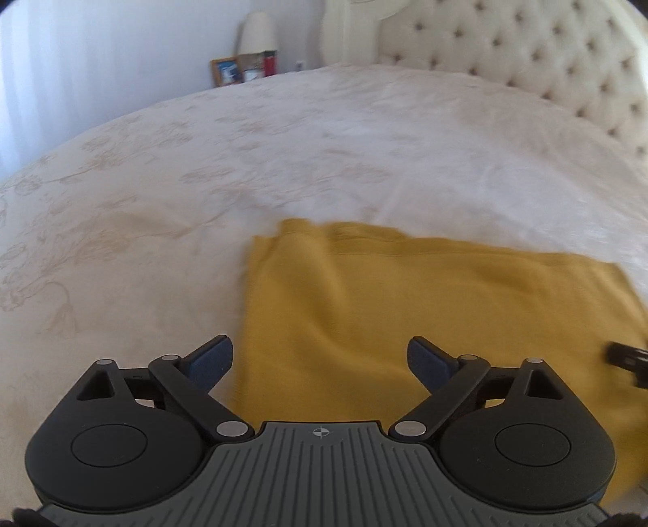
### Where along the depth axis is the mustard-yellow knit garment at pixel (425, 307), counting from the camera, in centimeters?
Somewhere near 19.5 centimeters.

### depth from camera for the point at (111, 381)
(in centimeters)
It's roughly 7.1 centimeters from the lens.

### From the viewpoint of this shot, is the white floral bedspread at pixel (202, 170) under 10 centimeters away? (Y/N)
N.

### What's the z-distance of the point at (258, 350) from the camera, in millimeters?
Around 164 millimeters.

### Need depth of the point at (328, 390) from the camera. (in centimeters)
The point at (328, 390) sits about 15.1 centimeters away.

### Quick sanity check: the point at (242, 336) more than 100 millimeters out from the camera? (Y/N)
Y.

